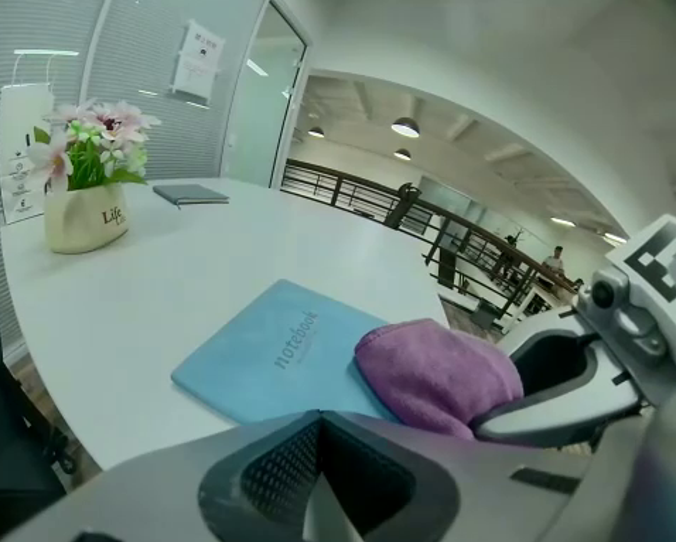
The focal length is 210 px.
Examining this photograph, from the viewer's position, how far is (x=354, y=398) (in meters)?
0.121

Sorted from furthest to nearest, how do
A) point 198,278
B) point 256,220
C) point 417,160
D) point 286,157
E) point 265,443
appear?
point 417,160, point 286,157, point 256,220, point 198,278, point 265,443

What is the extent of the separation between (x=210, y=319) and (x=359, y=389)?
13.0 centimetres

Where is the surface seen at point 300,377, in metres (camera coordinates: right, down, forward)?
(-0.023, 0.068, 0.123)

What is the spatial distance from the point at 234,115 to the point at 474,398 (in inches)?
87.98

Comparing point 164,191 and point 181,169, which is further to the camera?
point 181,169

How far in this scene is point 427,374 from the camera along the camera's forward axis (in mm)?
105

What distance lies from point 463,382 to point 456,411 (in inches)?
0.67

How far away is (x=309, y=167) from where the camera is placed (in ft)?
9.205

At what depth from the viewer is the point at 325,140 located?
14.024ft

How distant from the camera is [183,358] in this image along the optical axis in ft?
0.368

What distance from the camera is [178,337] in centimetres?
12.6

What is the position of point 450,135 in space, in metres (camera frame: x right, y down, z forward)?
(2.241, -2.749, 3.783)

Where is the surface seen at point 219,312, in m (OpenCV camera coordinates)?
(-0.101, 0.033, 0.164)

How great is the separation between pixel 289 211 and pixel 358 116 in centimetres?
453.1

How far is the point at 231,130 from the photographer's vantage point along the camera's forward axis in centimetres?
158.9

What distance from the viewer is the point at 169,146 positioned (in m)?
1.095

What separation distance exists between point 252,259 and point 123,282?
0.510ft

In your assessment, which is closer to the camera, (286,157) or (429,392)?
(429,392)

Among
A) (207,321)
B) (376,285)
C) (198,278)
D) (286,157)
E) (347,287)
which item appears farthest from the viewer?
(286,157)

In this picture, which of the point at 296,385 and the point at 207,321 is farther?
the point at 207,321

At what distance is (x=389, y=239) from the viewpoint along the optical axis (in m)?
0.664

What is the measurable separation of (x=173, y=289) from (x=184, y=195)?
0.427m
